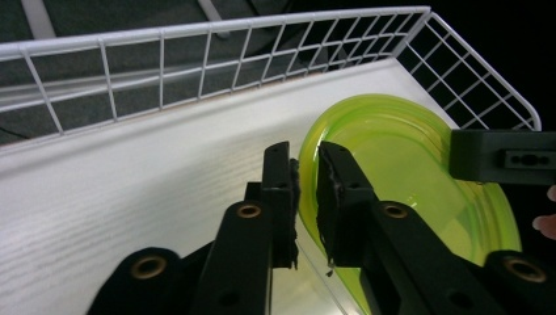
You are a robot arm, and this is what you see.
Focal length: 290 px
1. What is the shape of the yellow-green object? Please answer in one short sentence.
It has a rounded, oval-looking outline.
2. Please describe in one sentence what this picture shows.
A black gripper is positioned at the edge of a translucent yellow-green rounded plastic object, which rests on a white surface bordered by a white wire rack.
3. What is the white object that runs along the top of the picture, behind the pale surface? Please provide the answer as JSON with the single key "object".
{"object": "wire rack"}
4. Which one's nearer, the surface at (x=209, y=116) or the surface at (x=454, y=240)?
surface at (x=454, y=240)
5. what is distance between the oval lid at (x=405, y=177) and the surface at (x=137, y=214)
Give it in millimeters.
132
